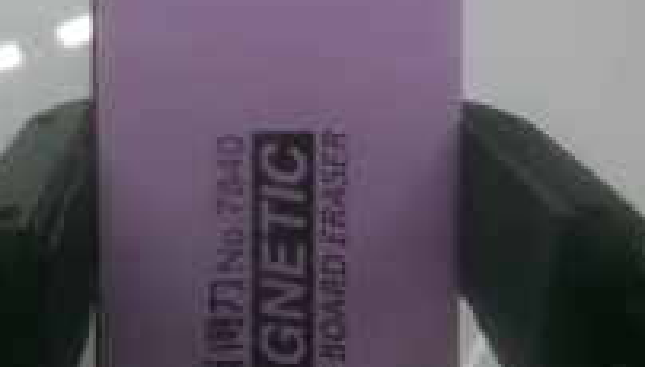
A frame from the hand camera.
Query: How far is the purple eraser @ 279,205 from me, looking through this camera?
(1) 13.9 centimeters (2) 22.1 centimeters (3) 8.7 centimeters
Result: 3
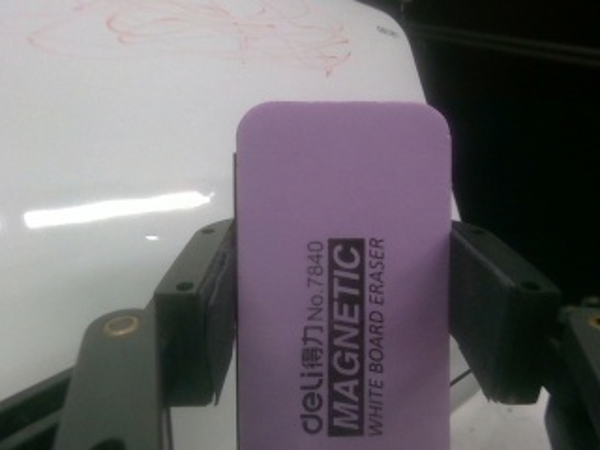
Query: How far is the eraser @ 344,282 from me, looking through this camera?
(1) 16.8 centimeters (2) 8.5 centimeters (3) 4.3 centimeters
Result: 2
